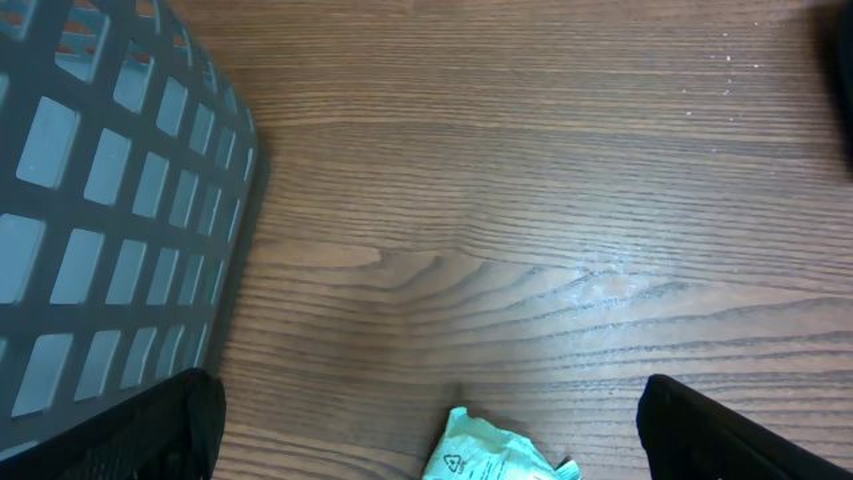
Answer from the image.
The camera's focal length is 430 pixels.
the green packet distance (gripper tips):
15.8 cm
